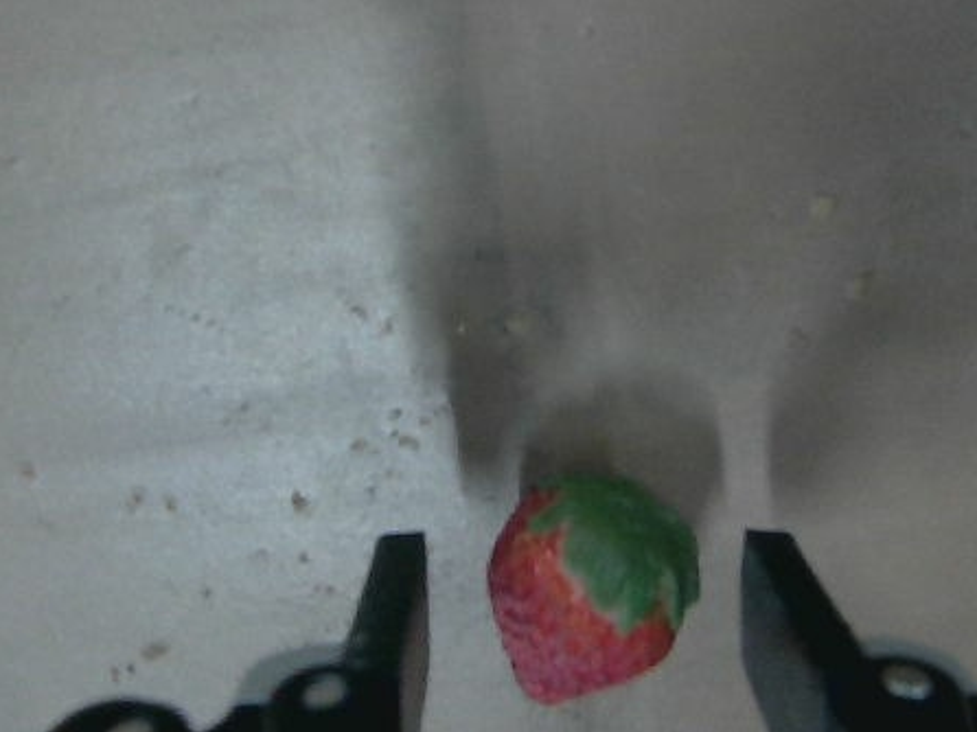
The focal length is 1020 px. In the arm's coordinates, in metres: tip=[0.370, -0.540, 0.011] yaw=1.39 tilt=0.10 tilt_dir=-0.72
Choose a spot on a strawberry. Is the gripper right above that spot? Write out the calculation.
Strawberry: pixel (594, 564)
Spot straight below the gripper: (584, 595)
Offset right in the image ~ 0.001 m
Offset up in the image ~ 0.009 m
Image right, in the arm's axes = (cos(yaw), sin(yaw)) = (cos(1.39), sin(1.39)) = (0.180, 0.984)
Image up, in the arm's axes = (-sin(yaw), cos(yaw)) = (-0.984, 0.180)
Move = offset right * image right + offset up * image up = 0.001 * (0.180, 0.984) + 0.009 * (-0.984, 0.180) = (-0.009, 0.003) m
New position = tip + move = (0.370, -0.540) + (-0.009, 0.003) = (0.361, -0.537) m
Length of the move = sqrt((-0.009)**2 + 0.003**2) = 0.009 m
Lined up (within 0.02 m)? 0.009 < 0.02, so yes
